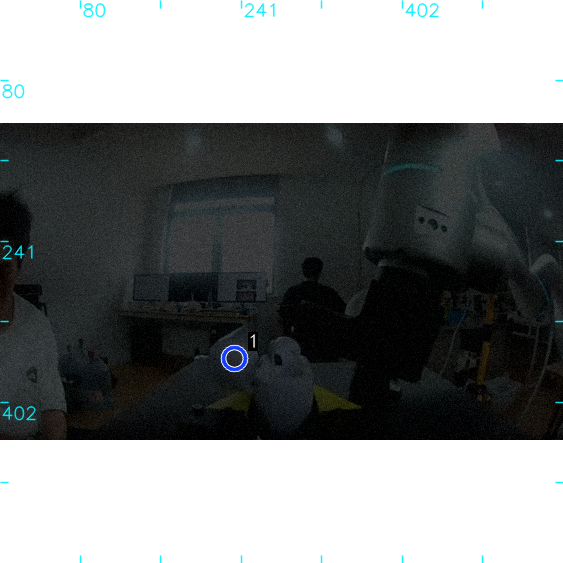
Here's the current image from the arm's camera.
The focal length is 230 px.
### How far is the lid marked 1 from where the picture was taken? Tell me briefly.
Depth: 99 millimetres.

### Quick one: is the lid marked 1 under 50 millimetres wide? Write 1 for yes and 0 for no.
1

